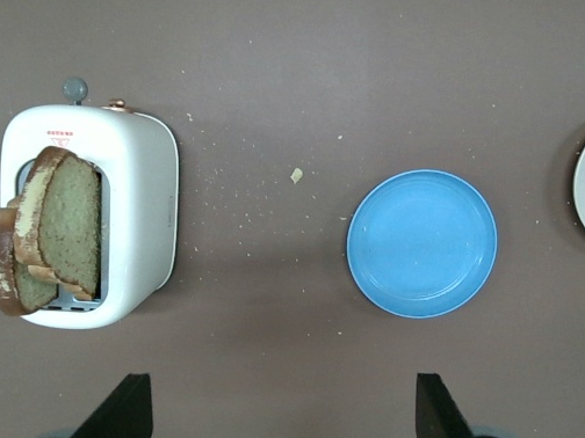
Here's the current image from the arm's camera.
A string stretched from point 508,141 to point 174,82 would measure 17 in.
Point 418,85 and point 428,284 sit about 11 in from each other.
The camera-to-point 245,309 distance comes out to 25 in.
